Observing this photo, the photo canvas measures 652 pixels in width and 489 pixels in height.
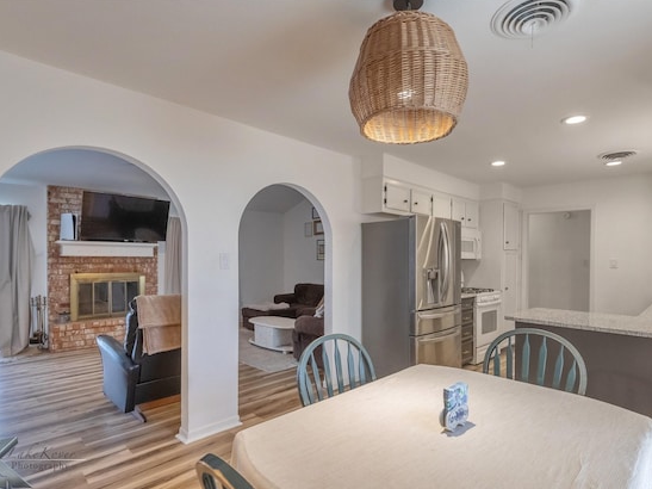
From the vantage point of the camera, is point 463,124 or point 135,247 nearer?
point 463,124

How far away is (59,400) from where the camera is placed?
11.6 ft

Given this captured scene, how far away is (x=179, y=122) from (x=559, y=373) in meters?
2.67

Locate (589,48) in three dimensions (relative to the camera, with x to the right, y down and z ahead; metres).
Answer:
(1.26, -0.94, 1.79)

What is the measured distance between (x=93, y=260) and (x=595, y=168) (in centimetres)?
671

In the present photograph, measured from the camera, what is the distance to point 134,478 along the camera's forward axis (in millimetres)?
2242

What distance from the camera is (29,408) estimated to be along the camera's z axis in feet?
11.0

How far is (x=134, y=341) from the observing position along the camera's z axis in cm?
322

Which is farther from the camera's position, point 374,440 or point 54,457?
point 54,457

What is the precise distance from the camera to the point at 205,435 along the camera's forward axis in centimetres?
273

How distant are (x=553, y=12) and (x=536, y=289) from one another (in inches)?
238

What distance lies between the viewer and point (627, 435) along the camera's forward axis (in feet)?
3.85

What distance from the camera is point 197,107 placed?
2.70 m

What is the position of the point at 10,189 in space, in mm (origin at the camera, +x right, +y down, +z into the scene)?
(-4304, -754, 5442)

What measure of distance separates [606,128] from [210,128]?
2994 millimetres

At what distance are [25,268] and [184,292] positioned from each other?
404 centimetres

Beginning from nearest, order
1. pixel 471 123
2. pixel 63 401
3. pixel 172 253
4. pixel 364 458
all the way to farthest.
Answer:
pixel 364 458 < pixel 471 123 < pixel 63 401 < pixel 172 253

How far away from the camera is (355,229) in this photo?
12.8 feet

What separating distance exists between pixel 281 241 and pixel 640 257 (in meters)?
5.99

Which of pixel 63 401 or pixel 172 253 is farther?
pixel 172 253

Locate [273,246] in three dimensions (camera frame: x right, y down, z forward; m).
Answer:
(-1.07, 0.04, 7.99)

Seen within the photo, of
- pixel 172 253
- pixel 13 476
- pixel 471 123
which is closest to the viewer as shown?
pixel 13 476

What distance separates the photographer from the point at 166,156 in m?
2.60
